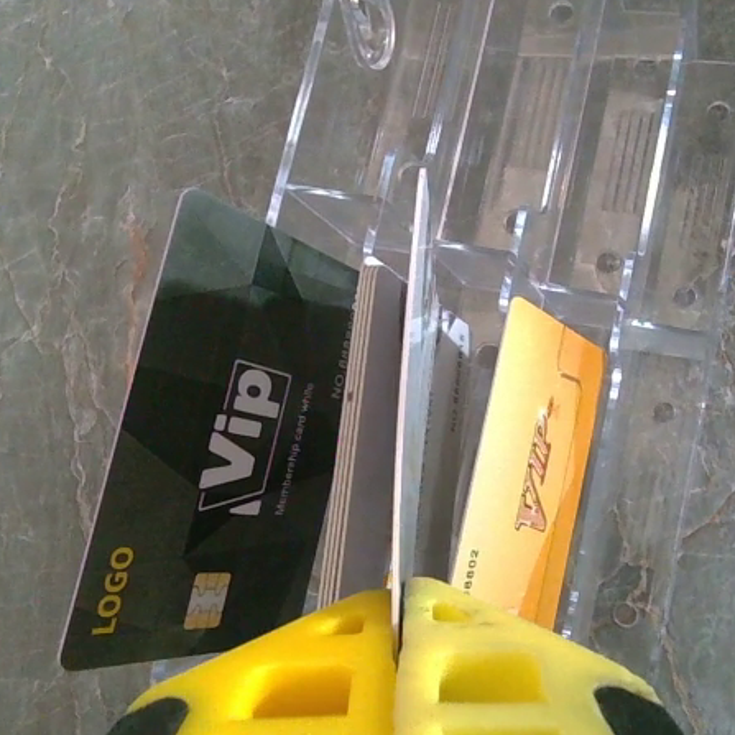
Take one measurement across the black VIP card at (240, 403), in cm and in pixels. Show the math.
Real size ≈ 8.4 cm
Edges: (174, 656), (284, 236)
Size in the image = √((284 − 174)² + (656 − 236)²) = 434 px
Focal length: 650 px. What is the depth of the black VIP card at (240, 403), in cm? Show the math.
Depth = focal length × real size ÷ size in the image = 650 × 8.4 ÷ 434 = 12.6 cm
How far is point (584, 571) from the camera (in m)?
0.196
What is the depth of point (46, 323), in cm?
26.1
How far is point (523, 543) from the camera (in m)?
0.154
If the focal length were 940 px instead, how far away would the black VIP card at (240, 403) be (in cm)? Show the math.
Depth = focal length × real size ÷ size in the image = 940 × 8.4 ÷ 434 = 18.2 cm
